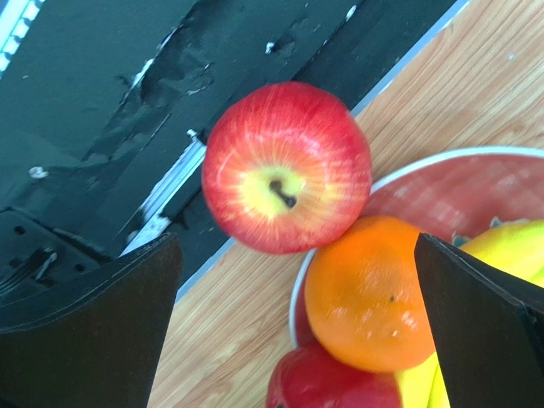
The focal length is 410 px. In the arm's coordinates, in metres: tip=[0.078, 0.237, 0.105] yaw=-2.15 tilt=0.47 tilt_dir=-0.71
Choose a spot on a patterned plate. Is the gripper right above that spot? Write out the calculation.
Patterned plate: at (471, 188)
Where the gripper would land: (293, 212)
Gap right in the picture ≈ 0.102 m
Gap up in the picture ≈ -0.012 m (measured in the arm's xy plane; from this camera angle, the point appears above the landing spot)
Picture right, in the arm's axes = (cos(yaw), sin(yaw)) = (cos(-2.15), sin(-2.15)) = (-0.547, -0.837)
Picture up, in the arm's axes = (-sin(yaw), cos(yaw)) = (0.837, -0.547)
Move = gap right · picture right + gap up · picture up = 0.102 · (-0.547, -0.837) + (-0.012) · (0.837, -0.547) = (-0.066, -0.079) m
Target = tip + move = (0.078, 0.237) + (-0.066, -0.079) = (0.012, 0.158) m
Length of the move = √((-0.066)² + (-0.079)²) = 0.103 m
Lined up (within 0.02 m)? 0.103 ≥ 0.02, so no
